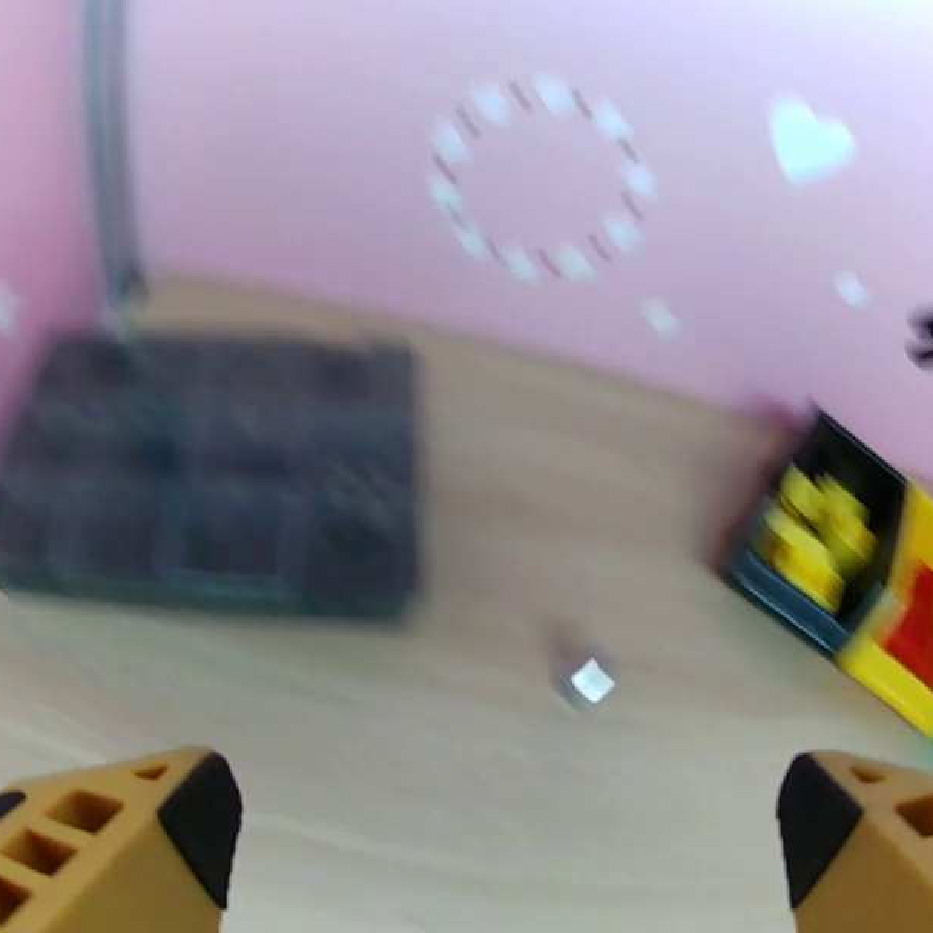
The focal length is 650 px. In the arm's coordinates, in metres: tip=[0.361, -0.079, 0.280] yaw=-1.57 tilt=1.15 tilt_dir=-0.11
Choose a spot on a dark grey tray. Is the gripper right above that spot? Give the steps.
Dark grey tray: pixel (201, 474)
Spot straight below the gripper: (384, 866)
Offset right in the image ~ -0.130 m
Offset up in the image ~ 0.201 m
Image right, in the arm's axes = (cos(yaw), sin(yaw)) = (cos(-1.57), sin(-1.57)) = (0.001, -1.000)
Image up, in the arm's axes = (-sin(yaw), cos(yaw)) = (1.000, 0.001)
Move = offset right * image right + offset up * image up = -0.130 * (0.001, -1.000) + 0.201 * (1.000, 0.001) = (0.201, 0.130) m
New position = tip + move = (0.361, -0.079) + (0.201, 0.130) = (0.562, 0.051) m
Length of the move = sqrt(0.201**2 + 0.130**2) = 0.239 m
Lined up (within 0.02 m)? 0.239 >= 0.02, so no
